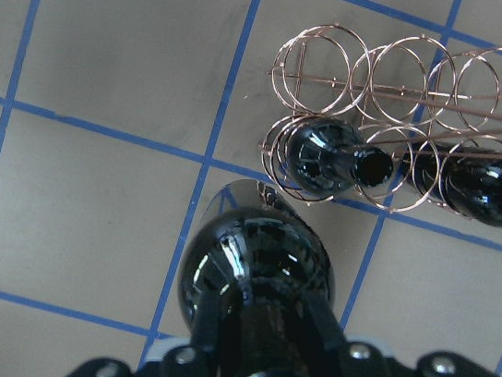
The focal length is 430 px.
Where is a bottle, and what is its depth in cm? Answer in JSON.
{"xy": [330, 159], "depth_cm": 33.7}
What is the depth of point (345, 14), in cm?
51.5
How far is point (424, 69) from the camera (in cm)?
52.4
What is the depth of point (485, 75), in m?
0.536
